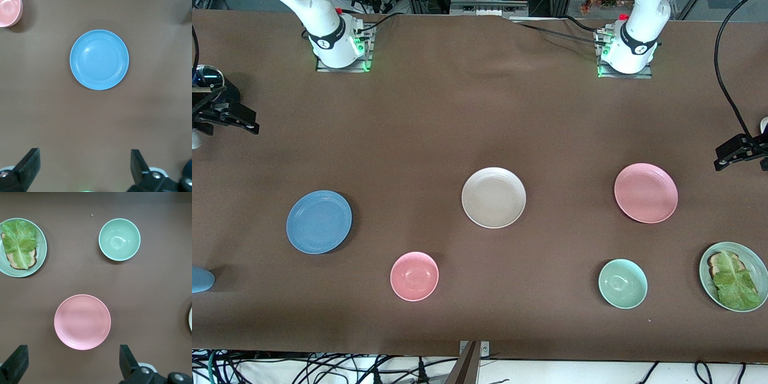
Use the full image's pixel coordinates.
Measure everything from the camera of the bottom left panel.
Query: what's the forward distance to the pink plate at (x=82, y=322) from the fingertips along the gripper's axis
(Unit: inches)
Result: 15.5 inches
